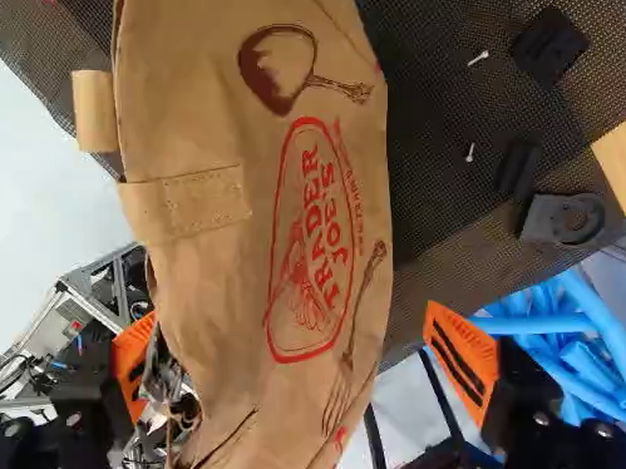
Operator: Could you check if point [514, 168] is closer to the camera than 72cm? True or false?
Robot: true
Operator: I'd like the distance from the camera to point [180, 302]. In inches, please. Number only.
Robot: 4.6
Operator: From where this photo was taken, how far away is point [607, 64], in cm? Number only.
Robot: 33.7
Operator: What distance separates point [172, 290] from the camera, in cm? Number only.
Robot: 11.5
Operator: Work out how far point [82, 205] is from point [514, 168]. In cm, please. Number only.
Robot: 138.2
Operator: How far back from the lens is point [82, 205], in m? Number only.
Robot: 1.141
